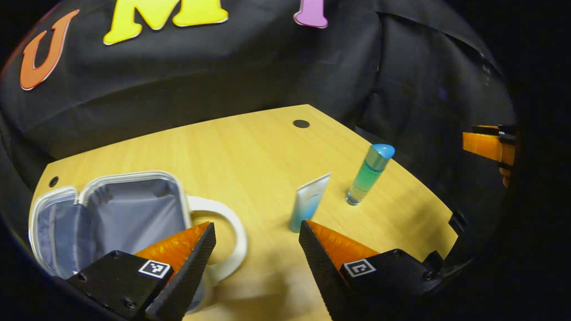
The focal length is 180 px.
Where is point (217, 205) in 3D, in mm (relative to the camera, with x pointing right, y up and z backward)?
(-101, -80, -246)

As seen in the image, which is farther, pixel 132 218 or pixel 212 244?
pixel 132 218

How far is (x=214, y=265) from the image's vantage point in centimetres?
18.1

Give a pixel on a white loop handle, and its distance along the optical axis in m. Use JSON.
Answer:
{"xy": [235, 238], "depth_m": 0.228}

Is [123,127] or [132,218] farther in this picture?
[123,127]

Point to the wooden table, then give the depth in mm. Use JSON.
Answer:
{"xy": [251, 160], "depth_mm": 383}

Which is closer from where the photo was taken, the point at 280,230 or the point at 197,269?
the point at 197,269

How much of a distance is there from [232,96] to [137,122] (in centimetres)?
29.8

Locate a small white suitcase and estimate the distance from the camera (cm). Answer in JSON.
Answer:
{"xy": [128, 216], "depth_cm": 19.6}

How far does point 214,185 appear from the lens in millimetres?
310

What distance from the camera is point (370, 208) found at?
12.14 inches

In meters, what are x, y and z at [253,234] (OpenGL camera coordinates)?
(-0.045, -0.129, -0.244)

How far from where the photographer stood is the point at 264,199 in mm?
304

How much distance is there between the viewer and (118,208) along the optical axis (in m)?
0.20

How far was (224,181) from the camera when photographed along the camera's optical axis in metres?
0.32

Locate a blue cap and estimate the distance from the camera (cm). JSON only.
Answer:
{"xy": [383, 150], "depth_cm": 22.2}

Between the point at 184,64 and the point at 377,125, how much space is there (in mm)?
758

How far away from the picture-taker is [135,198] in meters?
0.22

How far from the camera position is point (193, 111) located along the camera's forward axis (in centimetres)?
43.8

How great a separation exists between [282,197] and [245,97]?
364mm

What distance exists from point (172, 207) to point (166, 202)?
17mm
